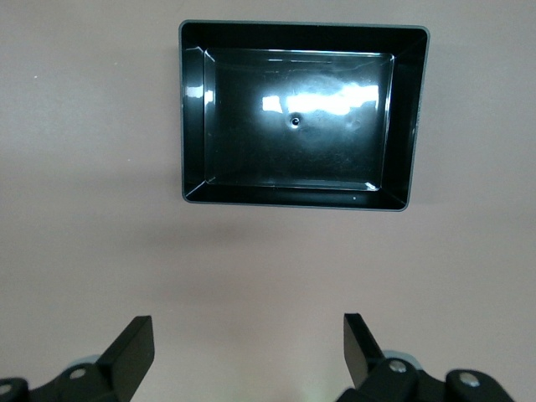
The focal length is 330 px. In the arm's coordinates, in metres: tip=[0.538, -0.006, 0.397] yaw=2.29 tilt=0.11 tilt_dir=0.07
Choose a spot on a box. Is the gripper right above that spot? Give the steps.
Box: pixel (191, 109)
Where the gripper would land: (275, 193)
Gap right in the picture ≈ -0.126 m
Gap up in the picture ≈ 0.132 m
Picture right, in the arm's axes = (cos(yaw), sin(yaw)) = (cos(2.29), sin(2.29)) = (-0.659, 0.752)
Picture up, in the arm's axes = (-sin(yaw), cos(yaw)) = (-0.752, -0.659)
Move = gap right × picture right + gap up × picture up = -0.126 × (-0.659, 0.752) + 0.132 × (-0.752, -0.659) = (-0.016, -0.182) m
Target = tip + move = (0.538, -0.006) + (-0.016, -0.182) = (0.522, -0.188) m
Distance to move = √((-0.016)² + (-0.182)²) = 0.183 m
Lined up (within 0.02 m)? 0.183 ≥ 0.02, so no
